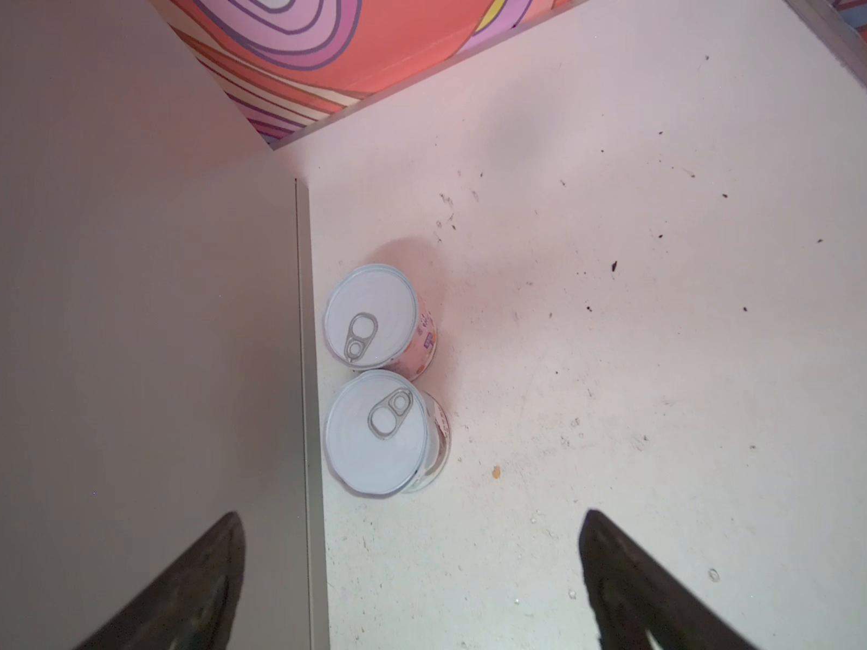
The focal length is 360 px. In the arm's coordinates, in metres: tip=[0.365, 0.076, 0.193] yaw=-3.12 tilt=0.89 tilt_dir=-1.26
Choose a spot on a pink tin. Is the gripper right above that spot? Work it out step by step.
Pink tin: pixel (371, 314)
Spot straight below the gripper: (488, 497)
Gap right in the picture ≈ -0.065 m
Gap up in the picture ≈ 0.114 m
Picture right, in the arm's axes = (cos(yaw), sin(yaw)) = (cos(-3.12), sin(-3.12)) = (-1.000, -0.022)
Picture up, in the arm's axes = (-sin(yaw), cos(yaw)) = (0.022, -1.000)
Move = gap right × picture right + gap up × picture up = -0.065 × (-1.000, -0.022) + 0.114 × (0.022, -1.000) = (0.068, -0.113) m
Target = tip + move = (0.365, 0.076) + (0.068, -0.113) = (0.433, -0.037) m
Length of the move = √(0.068² + (-0.113)²) = 0.132 m
Lined up (within 0.02 m)? 0.132 ≥ 0.02, so no
